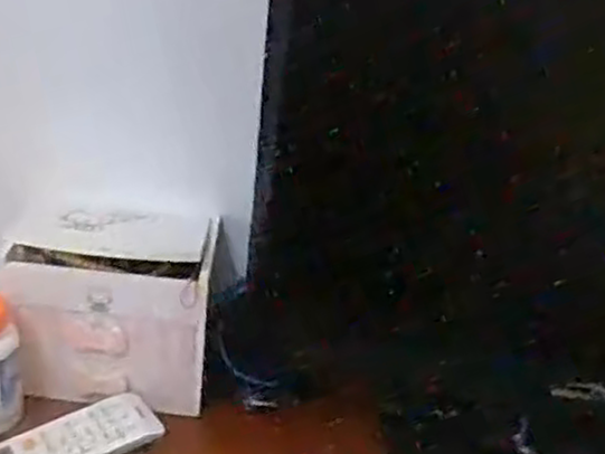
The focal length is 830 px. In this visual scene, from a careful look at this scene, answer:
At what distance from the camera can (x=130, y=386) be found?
1.971ft

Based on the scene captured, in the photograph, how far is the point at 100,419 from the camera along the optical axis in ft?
1.866

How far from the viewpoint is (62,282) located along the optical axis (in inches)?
22.56

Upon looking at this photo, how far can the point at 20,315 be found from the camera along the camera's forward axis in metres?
0.578

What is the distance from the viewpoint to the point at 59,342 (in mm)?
586

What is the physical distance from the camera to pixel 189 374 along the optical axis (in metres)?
0.600

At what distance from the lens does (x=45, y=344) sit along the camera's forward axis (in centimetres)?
58.6

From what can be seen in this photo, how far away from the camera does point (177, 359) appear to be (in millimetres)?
596

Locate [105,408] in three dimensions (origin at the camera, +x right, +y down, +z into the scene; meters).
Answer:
(-0.143, 0.131, 0.581)

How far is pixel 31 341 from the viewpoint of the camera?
0.583 m
